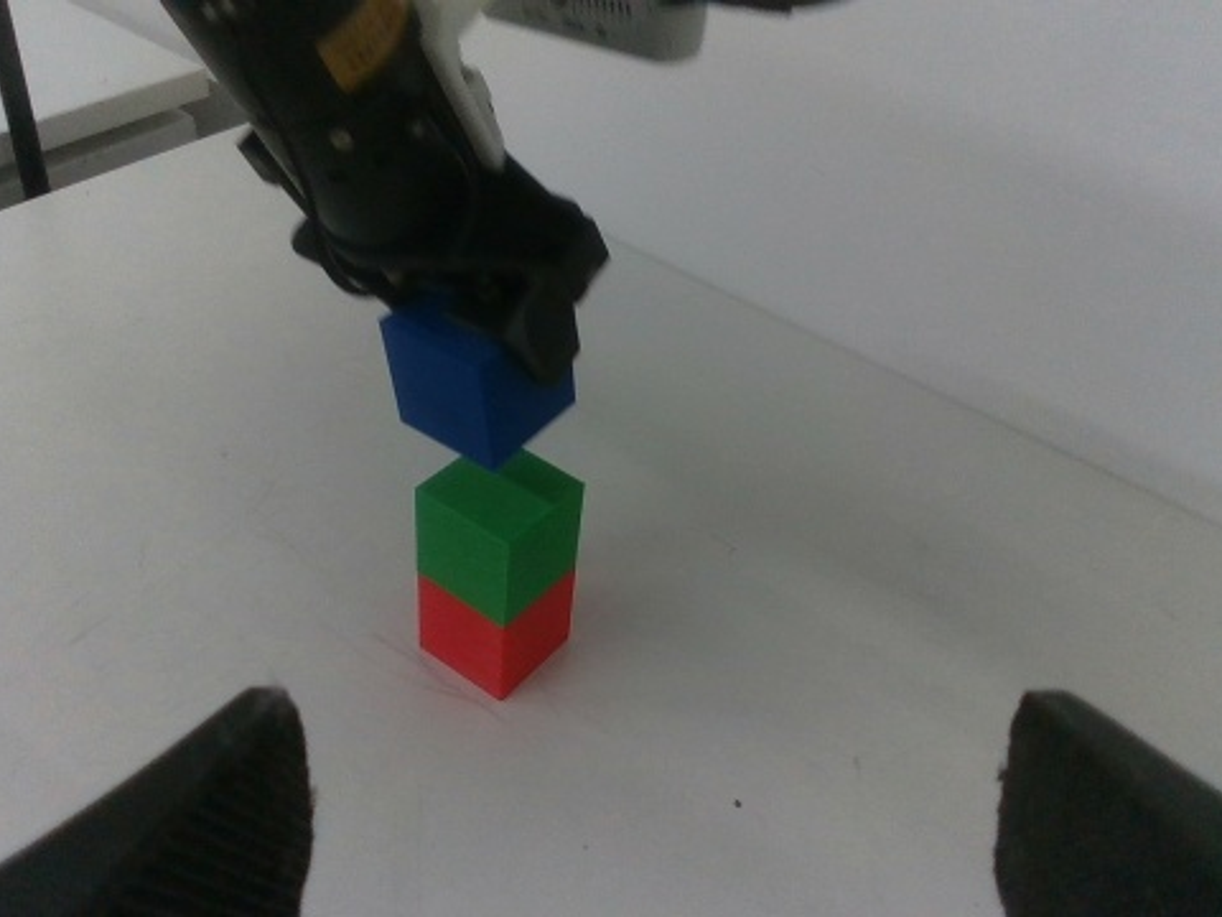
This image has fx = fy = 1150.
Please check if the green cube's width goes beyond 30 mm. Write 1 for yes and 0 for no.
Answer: 1
